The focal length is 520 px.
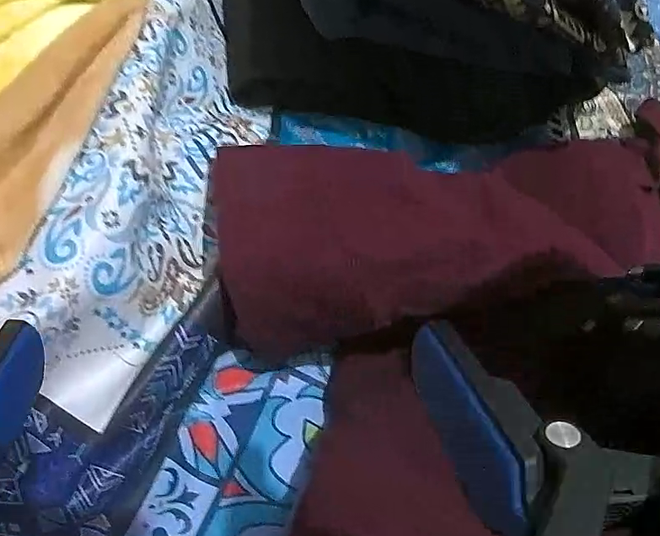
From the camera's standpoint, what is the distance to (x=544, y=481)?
0.074 m

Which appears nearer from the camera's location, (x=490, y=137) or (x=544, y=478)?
(x=544, y=478)

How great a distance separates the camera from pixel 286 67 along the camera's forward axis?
29.4cm

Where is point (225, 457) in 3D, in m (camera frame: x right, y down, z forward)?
(-0.043, 0.086, 0.218)

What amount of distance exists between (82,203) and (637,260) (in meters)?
0.296

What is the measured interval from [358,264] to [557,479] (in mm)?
161

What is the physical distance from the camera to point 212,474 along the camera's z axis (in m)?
0.212

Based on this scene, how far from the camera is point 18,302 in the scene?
0.175 meters

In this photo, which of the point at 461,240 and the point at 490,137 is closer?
the point at 461,240

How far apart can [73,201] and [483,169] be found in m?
0.266

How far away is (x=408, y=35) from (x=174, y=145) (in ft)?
0.483

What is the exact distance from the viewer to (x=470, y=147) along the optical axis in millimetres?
360

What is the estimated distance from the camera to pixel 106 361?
207mm

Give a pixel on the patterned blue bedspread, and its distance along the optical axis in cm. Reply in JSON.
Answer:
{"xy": [142, 489], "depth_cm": 19.2}

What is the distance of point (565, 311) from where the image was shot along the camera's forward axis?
0.209 meters

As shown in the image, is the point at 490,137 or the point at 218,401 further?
the point at 490,137

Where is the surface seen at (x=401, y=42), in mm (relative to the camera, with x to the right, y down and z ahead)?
(46, -129, 281)

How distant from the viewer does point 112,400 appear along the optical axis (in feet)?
0.662
